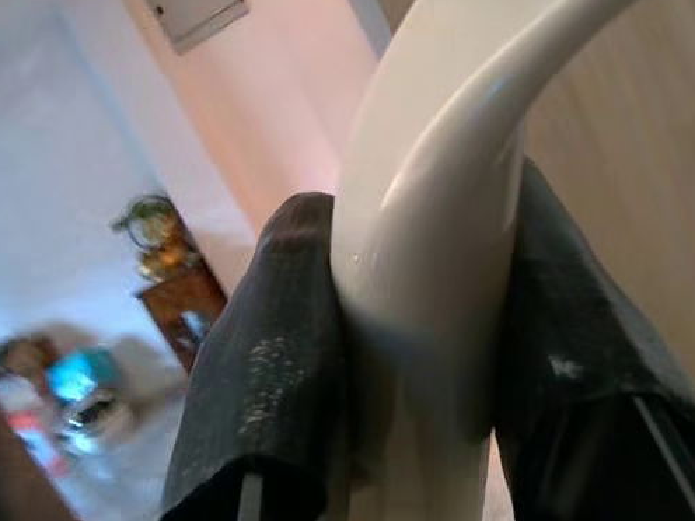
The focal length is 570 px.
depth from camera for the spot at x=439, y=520 7.9 cm
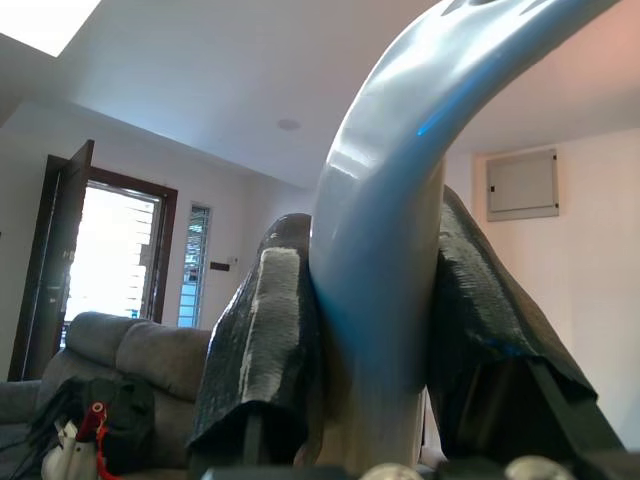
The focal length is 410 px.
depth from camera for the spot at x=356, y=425 7.4 cm
